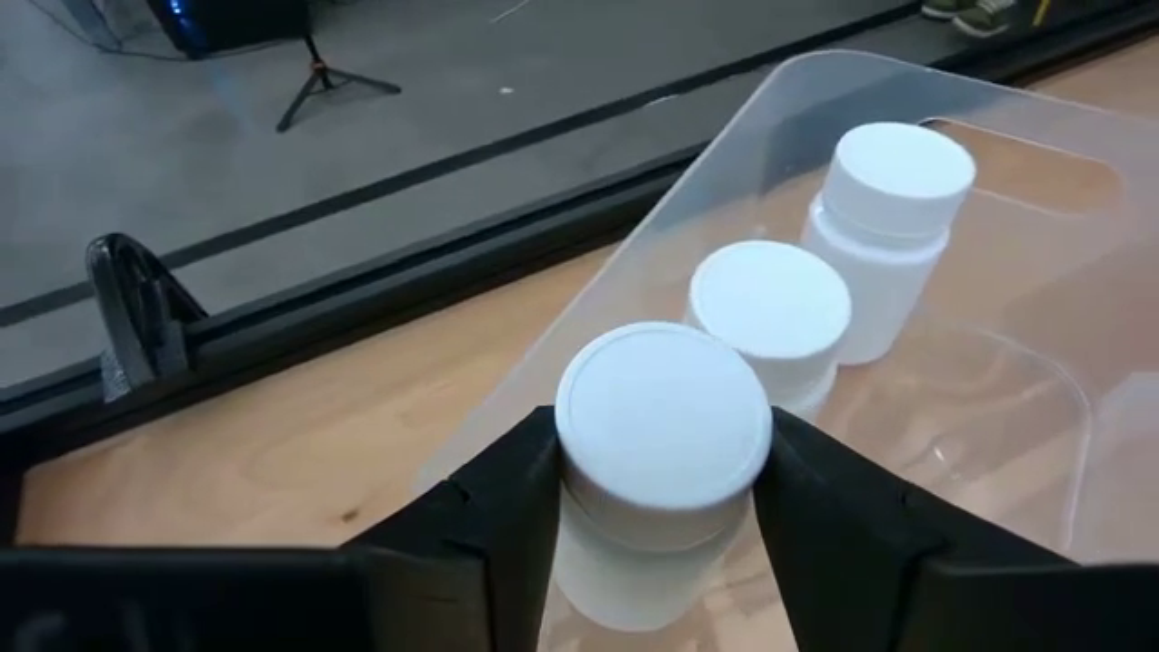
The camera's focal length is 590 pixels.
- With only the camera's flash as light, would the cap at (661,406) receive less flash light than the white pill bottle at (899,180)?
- no
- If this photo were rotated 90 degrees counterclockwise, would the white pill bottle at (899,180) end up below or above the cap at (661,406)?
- above
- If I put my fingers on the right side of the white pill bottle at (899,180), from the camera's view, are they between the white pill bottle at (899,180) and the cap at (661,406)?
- no
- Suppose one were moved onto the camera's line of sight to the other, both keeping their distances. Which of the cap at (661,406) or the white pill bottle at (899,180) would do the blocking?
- the cap
